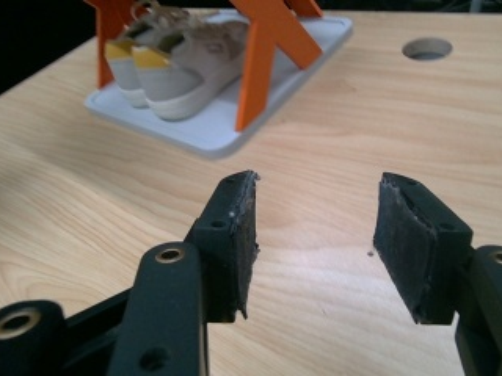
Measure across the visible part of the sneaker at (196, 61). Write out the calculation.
True size ≈ 6.4 cm
Endpoints: (183, 33), (213, 96)
Apparent size = √((213 − 183)² + (96 − 33)²) = 70 px
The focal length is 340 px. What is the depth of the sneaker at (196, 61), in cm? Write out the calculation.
Depth = focal length × true size ÷ apparent size = 340 × 6.4 ÷ 70 = 31.1 cm
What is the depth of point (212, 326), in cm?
19.9
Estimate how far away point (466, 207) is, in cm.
22.0
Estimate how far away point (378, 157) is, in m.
0.265
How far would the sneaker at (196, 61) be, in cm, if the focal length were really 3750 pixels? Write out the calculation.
Depth = focal length × true size ÷ apparent size = 3750 × 6.4 ÷ 70 = 342.9 cm
